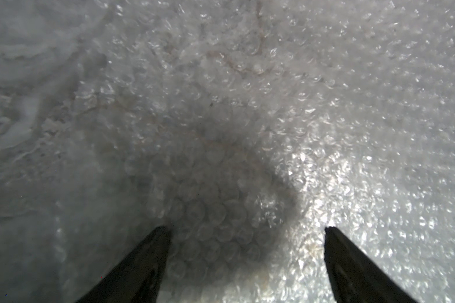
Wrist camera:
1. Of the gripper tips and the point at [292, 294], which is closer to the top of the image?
The gripper tips are closer to the top edge than the point at [292, 294].
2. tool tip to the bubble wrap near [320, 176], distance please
Something like 5.5 cm.
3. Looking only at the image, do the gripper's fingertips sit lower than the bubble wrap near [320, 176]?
Yes.
